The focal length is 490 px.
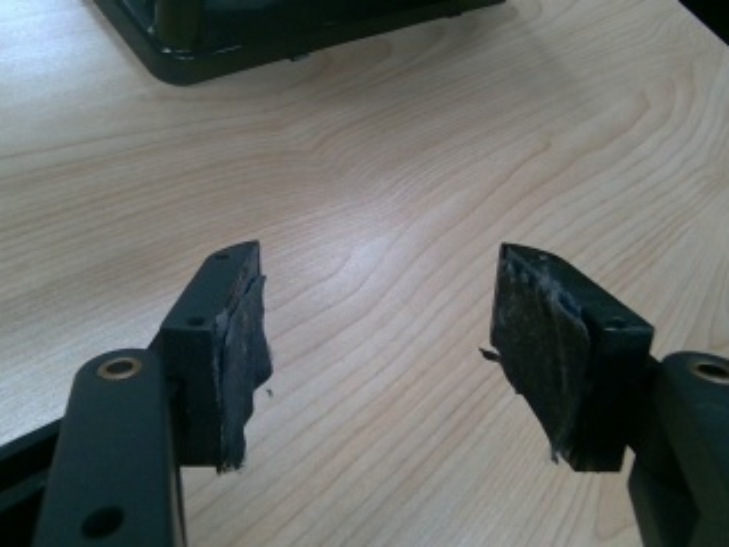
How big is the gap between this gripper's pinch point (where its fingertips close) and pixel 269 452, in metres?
0.061

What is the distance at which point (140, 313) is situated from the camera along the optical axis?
14.4 centimetres

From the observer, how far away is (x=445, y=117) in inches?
10.02

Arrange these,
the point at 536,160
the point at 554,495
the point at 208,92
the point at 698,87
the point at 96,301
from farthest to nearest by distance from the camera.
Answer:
the point at 698,87, the point at 536,160, the point at 208,92, the point at 554,495, the point at 96,301

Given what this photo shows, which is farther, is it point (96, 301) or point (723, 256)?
point (723, 256)

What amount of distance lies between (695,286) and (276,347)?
23.1 centimetres

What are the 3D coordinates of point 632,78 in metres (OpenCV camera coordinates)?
(0.192, -0.140, 0.367)

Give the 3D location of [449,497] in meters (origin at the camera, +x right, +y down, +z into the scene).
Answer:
(0.027, 0.071, 0.157)

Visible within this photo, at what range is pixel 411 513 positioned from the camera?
0.490 ft

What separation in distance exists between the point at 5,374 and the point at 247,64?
0.154 meters

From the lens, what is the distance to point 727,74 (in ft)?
1.464

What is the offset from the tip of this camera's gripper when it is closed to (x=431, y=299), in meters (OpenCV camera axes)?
(0.023, 0.004, 0.080)

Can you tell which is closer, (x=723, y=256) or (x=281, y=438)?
(x=281, y=438)

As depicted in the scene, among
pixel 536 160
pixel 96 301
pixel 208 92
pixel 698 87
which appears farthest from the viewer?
pixel 698 87

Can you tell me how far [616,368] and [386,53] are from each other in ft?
0.753

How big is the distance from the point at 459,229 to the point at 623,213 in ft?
0.377

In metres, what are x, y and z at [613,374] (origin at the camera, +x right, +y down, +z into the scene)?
(0.037, 0.015, 0.075)

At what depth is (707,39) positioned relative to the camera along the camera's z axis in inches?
18.52

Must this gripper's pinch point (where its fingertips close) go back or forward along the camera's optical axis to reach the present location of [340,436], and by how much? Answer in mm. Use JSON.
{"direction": "forward", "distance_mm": 39}

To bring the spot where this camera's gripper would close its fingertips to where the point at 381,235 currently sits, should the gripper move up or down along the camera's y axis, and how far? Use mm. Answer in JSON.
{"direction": "up", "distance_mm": 21}

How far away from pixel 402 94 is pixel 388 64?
21mm

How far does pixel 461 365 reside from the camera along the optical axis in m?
0.183

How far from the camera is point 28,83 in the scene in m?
0.167

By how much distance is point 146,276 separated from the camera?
15.1 cm

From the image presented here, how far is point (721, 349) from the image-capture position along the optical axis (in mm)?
251

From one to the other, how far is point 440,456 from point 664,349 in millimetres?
134

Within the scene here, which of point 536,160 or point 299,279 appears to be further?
point 536,160
